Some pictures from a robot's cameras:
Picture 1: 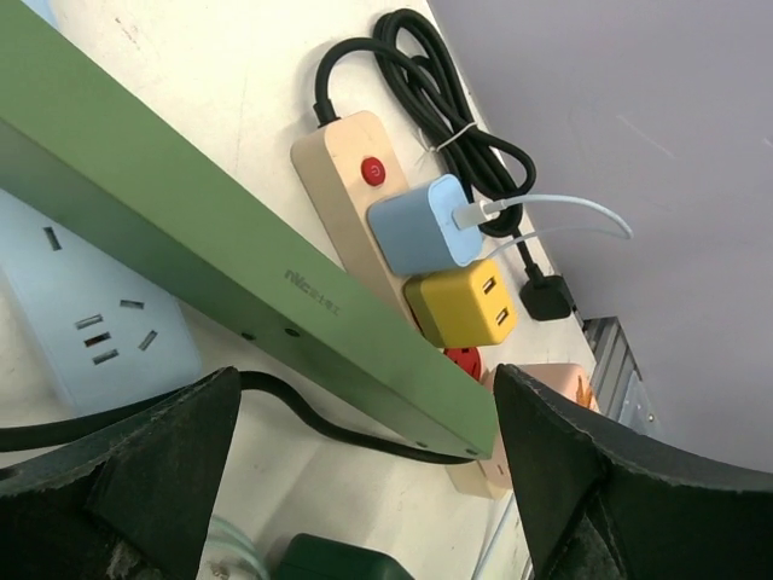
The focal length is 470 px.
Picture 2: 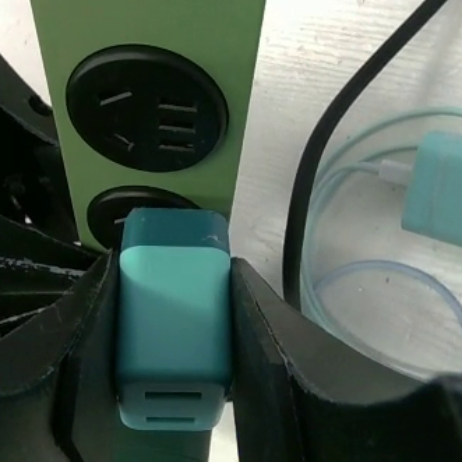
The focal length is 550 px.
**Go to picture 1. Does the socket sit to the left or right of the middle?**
Left.

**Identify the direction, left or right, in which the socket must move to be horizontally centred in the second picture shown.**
Right.

